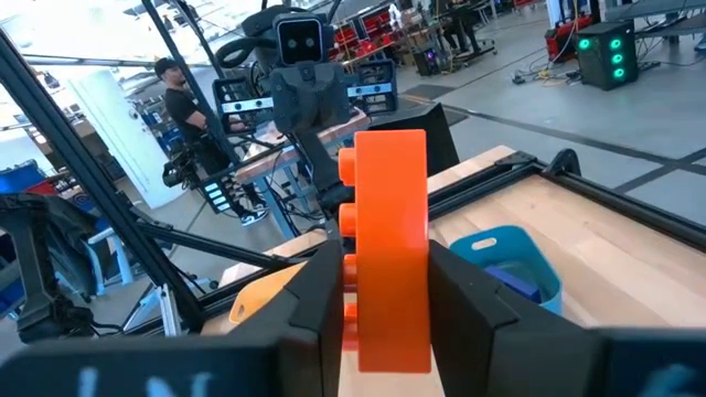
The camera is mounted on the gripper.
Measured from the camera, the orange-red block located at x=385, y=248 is 9.9 cm away.
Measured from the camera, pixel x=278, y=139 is 206.8 cm away.
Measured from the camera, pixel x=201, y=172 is 202.8 cm away.
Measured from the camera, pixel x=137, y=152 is 483.4 cm away.
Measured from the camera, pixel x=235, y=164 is 200.9 cm away.
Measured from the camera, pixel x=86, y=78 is 441.8 cm away.
